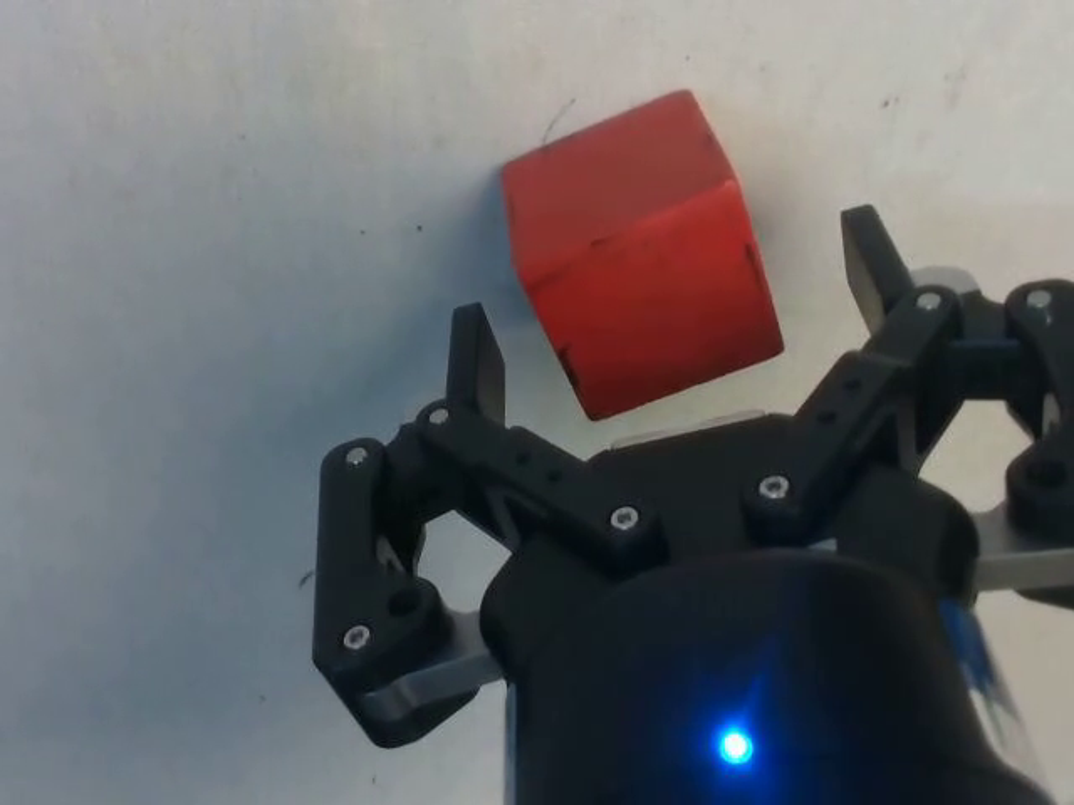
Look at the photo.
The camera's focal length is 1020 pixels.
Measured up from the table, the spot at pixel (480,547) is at 0.000 m.
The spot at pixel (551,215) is 0.033 m above the table.
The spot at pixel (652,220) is 0.049 m above the table.
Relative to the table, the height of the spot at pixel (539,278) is 0.050 m.
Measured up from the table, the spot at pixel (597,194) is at 0.032 m.
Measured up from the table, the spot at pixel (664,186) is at 0.040 m.
